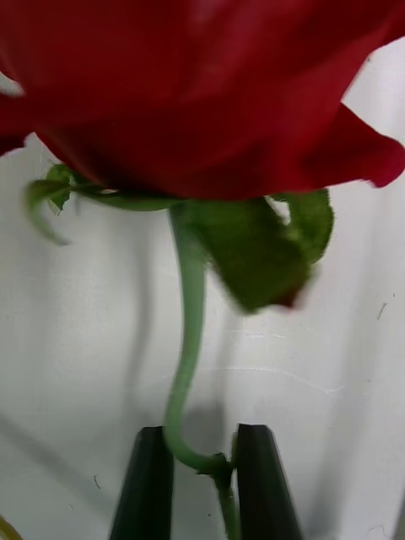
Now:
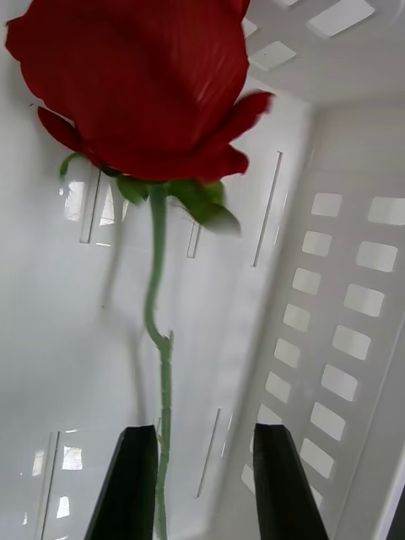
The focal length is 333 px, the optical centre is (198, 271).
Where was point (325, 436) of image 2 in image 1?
out of view
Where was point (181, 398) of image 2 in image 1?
out of view
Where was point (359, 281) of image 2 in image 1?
out of view
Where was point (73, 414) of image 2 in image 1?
out of view
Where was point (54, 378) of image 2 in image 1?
out of view
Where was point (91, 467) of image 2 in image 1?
out of view
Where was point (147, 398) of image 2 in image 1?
out of view
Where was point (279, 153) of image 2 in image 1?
out of view
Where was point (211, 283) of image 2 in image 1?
out of view
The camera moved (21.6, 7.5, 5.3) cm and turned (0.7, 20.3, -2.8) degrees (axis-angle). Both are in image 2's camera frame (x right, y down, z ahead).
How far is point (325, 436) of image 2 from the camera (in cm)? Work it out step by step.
Same point in image 1: out of view, so can't triangulate
Estimated depth ≈ 19.6 cm
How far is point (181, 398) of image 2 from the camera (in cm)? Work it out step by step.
Same point in image 1: out of view, so can't triangulate
Estimated depth ≈ 21.0 cm
